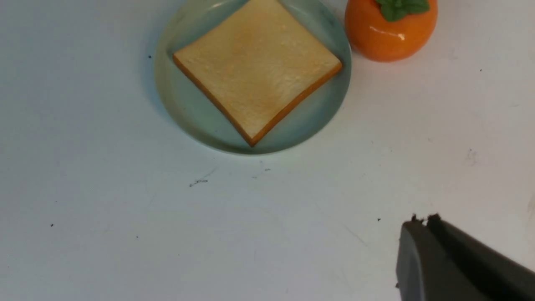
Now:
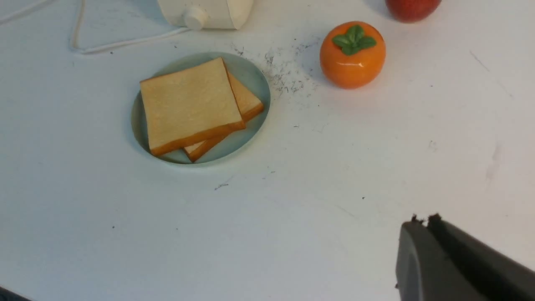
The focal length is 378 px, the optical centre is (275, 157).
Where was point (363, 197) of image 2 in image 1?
[378, 218]
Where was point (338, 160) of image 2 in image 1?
[352, 162]
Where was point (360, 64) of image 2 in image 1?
[401, 36]
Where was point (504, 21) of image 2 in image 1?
out of view
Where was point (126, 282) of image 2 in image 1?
out of view
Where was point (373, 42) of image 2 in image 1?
[425, 7]
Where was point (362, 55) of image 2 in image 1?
[407, 23]
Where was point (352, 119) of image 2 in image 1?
[376, 105]
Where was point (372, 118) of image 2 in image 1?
[401, 108]
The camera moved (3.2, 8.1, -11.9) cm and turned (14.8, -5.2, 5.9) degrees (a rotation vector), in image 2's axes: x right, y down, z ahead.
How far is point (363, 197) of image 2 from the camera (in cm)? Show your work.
Match in image 1: (378, 218)
Lens distortion: small
Without the rotation = (378, 218) rotated by (-14.8, 5.2, -5.9) degrees = (438, 314)
Shift in y = 314 − 197 = 117 px
Pixels from centre = 314 − 157 = 157 px
Depth = (focal length × move down − pixels from centre × move ahead) / shift = (378 × 8.1 − 157 × (-11.9)) / 117 = (3061.8 − (-1868.3)) / 117 = 4930.1 / 117 = 42.1 cm
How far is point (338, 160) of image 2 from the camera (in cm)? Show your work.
Match in image 1: (352, 162)
Lens distortion: small
Without the rotation = (352, 162) rotated by (-14.8, 5.2, -5.9) degrees = (397, 253)
Shift in y = 253 − 160 = 93 px
Pixels from centre = 253 − 157 = 96 px
Depth = (focal length × move down − pixels from centre × move ahead) / shift = (378 × 8.1 − 96 × (-11.9)) / 93 = (3061.8 − (-1142.4)) / 93 = 4204.2 / 93 = 45.2 cm
